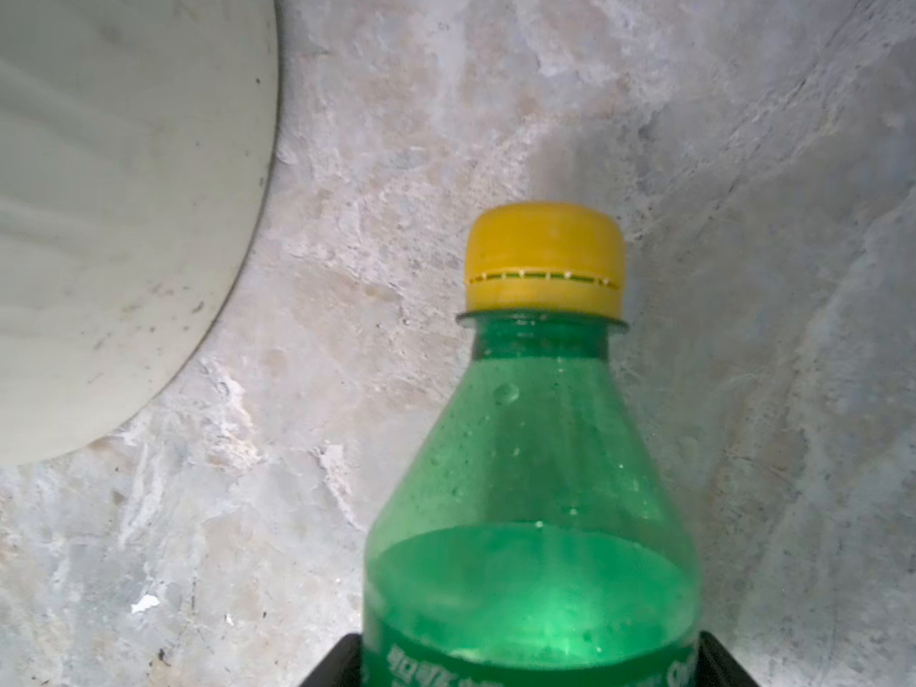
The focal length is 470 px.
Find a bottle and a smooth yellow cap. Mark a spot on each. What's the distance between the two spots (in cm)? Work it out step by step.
Bottle: pixel (497, 683), depth ~ 6.2 cm
Smooth yellow cap: pixel (543, 251), depth ~ 8.0 cm
Gap across the image ~ 5.9 cm
Depth gap = 8.0 - 6.2 = 1.8 cm
Total distance = sqrt(gap across the image**2 + depth gap**2) = sqrt(5.9**2 + 1.8**2) = 6.2 cm
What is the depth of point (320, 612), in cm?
13.6
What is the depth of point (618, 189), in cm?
11.6
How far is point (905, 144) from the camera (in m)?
0.104
